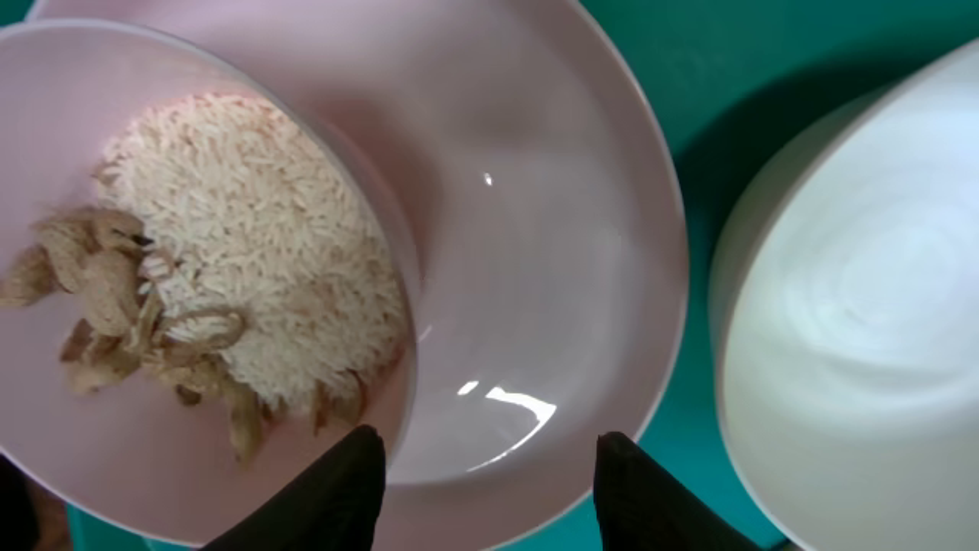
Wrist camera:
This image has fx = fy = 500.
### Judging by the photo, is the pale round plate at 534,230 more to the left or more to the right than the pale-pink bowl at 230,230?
right

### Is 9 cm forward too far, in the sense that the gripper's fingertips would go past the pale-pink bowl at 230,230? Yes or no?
yes

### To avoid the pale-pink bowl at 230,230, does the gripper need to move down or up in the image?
down

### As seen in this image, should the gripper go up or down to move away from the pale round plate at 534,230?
down

